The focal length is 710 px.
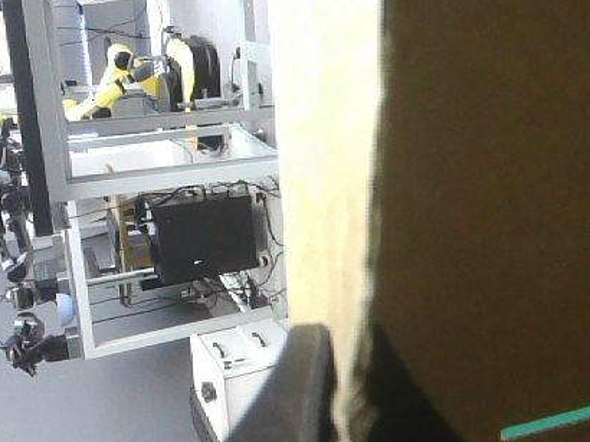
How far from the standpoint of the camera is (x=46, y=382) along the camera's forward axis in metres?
2.90

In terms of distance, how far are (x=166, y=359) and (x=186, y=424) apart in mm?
435

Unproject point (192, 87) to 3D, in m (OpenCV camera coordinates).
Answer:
(-0.551, -0.720, 3.824)

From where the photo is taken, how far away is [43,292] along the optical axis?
2.50m

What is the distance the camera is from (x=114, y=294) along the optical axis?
296.9 centimetres

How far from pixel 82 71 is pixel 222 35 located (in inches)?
31.66

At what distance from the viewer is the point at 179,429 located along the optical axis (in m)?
2.67

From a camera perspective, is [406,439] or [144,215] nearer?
[406,439]

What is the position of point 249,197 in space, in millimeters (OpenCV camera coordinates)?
(-183, -94, 2898)

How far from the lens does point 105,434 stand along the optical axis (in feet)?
8.65

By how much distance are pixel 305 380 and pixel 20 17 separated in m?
1.51

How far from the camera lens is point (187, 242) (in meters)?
2.83

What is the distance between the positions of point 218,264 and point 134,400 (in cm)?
60.2

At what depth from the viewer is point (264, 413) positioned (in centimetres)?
8.9

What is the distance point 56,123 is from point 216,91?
2.46m

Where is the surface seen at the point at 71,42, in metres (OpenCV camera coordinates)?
(-1.231, -0.989, 3.978)

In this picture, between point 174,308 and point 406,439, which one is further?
point 174,308

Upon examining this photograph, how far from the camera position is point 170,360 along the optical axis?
307.4 cm

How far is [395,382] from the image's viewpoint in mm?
95
